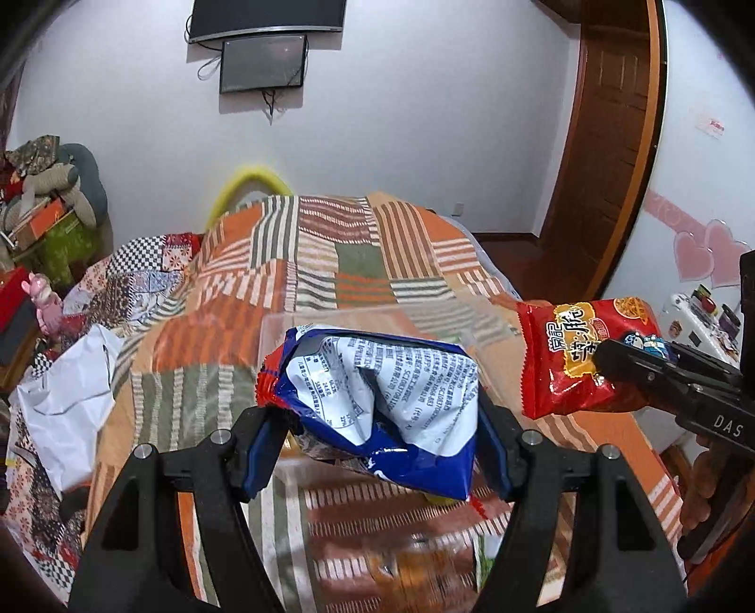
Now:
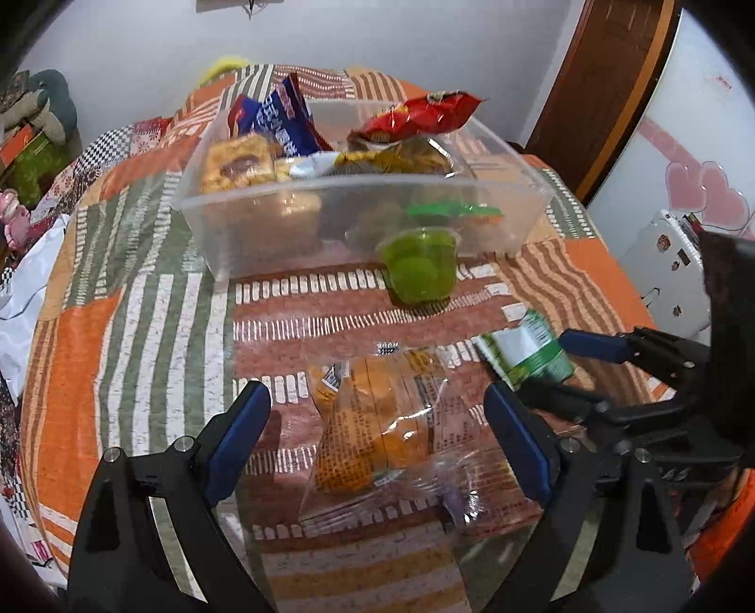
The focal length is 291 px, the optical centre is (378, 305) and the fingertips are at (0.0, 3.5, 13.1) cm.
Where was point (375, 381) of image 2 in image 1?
[412, 573]
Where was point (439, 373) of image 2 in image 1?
[451, 569]
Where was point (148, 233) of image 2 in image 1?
[213, 426]
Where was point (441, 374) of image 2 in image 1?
[452, 569]
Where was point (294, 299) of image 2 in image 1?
[351, 505]
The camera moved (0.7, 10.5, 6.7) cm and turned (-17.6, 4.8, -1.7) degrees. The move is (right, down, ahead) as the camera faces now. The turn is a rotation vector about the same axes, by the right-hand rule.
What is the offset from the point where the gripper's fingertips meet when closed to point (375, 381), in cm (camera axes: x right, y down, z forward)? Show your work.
In image 1: (412, 573)
Lens distortion: too large to triangulate
Depth by eye ≈ 10.8 cm
Right of the camera = (x - centre x) · depth / focal length = (375 - 378) · 10.8 / 291 = -0.1 cm
Down from the camera = (y - centre y) · depth / focal length = (381 - 305) · 10.8 / 291 = 2.8 cm
From the fingertips = (right, down, depth) - fingertips = (-0.1, 2.8, 10.8) - (0.0, 3.5, 13.1) = (-0.1, -0.7, -2.3) cm
If I closed now, would that point be between the fingertips? maybe
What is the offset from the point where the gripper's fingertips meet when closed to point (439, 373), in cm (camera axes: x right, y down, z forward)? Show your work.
In image 1: (451, 569)
Lens distortion: too large to triangulate
Depth by eye ≈ 11.2 cm
Right of the camera = (x - centre x) · depth / focal length = (439 - 378) · 11.2 / 291 = 2.3 cm
Down from the camera = (y - centre y) · depth / focal length = (373 - 305) · 11.2 / 291 = 2.6 cm
From the fingertips = (right, down, depth) - fingertips = (2.3, 2.6, 11.2) - (0.0, 3.5, 13.1) = (2.3, -0.9, -1.9) cm
If I closed now, would that point be between the fingertips? maybe
